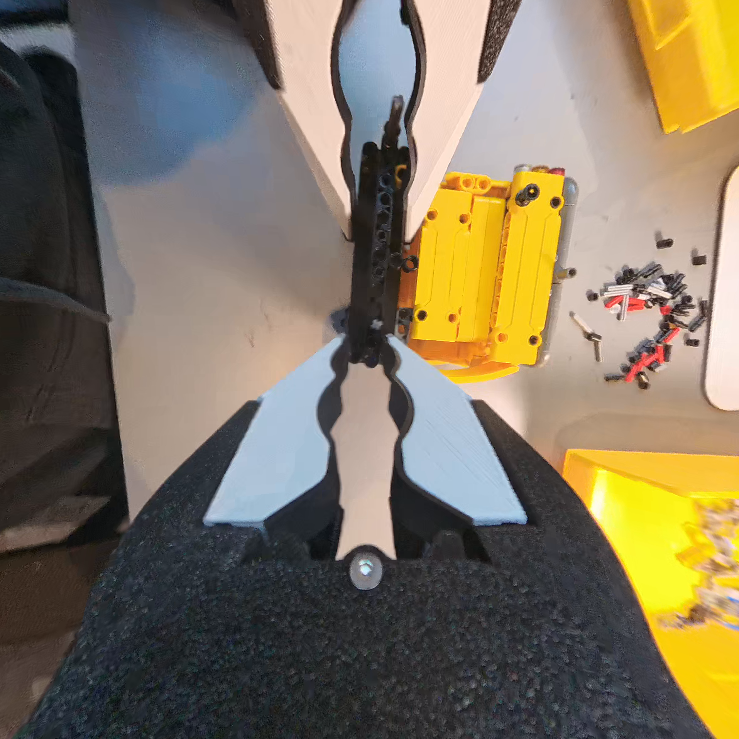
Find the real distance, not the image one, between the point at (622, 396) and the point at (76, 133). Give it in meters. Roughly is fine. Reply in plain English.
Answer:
The direct distance between the point at (622, 396) and the point at (76, 133) works out to 0.50m.
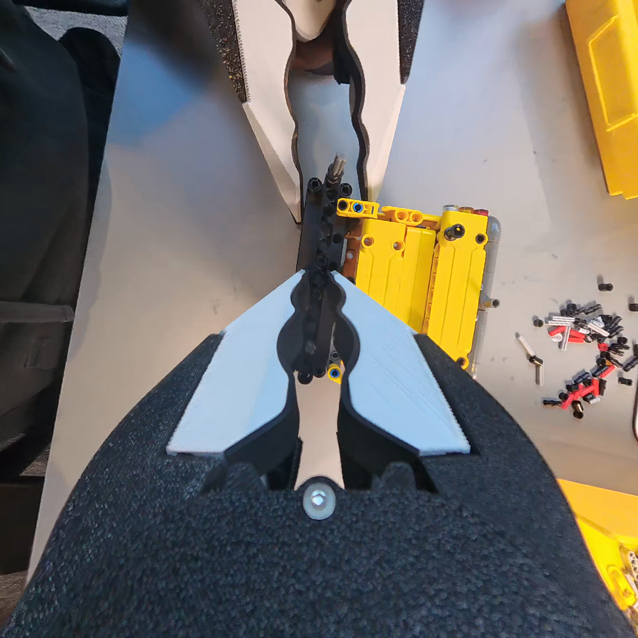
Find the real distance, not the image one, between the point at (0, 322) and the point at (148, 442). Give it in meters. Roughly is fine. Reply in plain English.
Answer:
The direct distance between the point at (0, 322) and the point at (148, 442) works out to 0.21m.
